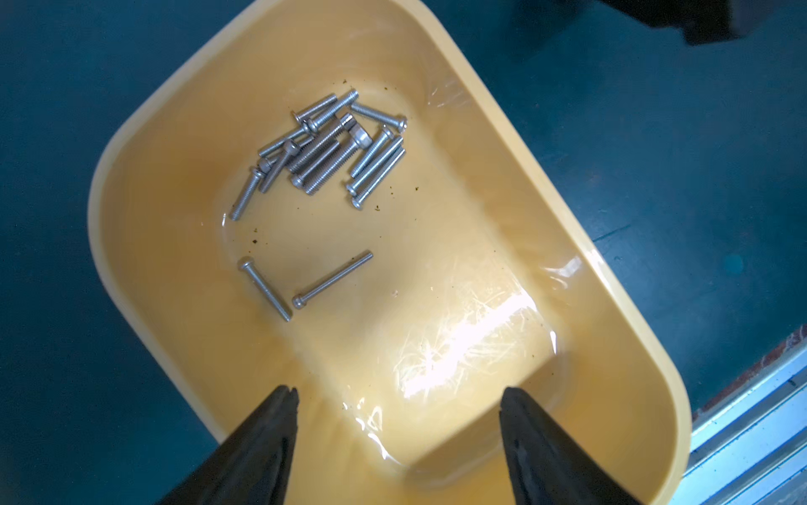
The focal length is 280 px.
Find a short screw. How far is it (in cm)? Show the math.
Position in the image: (357, 200)
Endpoints: (354, 206), (401, 147)
Size in the image = sqrt((401 - 354)**2 + (206 - 147)**2) = 75 px
True size ~ 4.1 cm
Depth = focal length * true size / size in the image = 280 * 4.1 / 75 = 15.3 cm
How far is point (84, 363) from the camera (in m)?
0.187
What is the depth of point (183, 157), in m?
0.131
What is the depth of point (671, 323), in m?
0.166
